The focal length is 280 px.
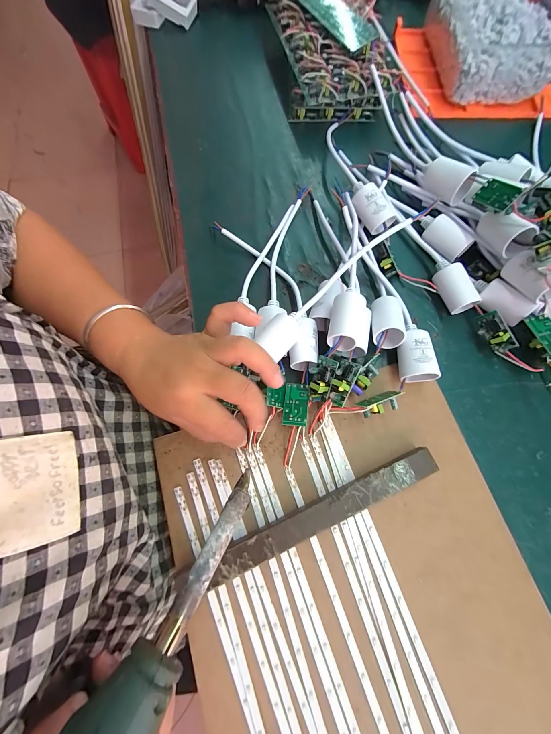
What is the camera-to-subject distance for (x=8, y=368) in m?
0.153

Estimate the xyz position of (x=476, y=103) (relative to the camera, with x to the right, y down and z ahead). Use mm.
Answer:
(249, -328, 342)

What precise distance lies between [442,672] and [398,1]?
2.719 feet

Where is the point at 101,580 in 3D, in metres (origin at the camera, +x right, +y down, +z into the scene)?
(-0.103, 0.127, 0.163)

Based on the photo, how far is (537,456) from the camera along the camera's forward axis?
0.240 m

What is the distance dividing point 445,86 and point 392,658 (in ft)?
1.949

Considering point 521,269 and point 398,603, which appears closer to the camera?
point 398,603

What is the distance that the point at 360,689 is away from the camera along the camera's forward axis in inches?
7.77

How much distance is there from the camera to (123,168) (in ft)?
4.525

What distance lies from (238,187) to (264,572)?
0.390 m

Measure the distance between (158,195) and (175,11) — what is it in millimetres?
393

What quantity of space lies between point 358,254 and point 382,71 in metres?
0.255

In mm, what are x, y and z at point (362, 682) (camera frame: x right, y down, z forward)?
(63, 226, 197)

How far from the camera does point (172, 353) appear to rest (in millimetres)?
213

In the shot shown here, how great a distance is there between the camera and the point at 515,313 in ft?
0.822

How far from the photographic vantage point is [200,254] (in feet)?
1.127

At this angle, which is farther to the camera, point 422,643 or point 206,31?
point 206,31

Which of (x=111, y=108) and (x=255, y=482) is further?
(x=111, y=108)

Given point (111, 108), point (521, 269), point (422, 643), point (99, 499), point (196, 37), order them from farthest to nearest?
point (111, 108), point (196, 37), point (521, 269), point (422, 643), point (99, 499)

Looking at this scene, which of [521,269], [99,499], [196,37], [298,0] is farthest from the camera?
[196,37]

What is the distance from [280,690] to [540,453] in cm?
27.9

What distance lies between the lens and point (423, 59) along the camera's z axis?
1.250 ft

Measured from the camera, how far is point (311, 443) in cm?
24.2
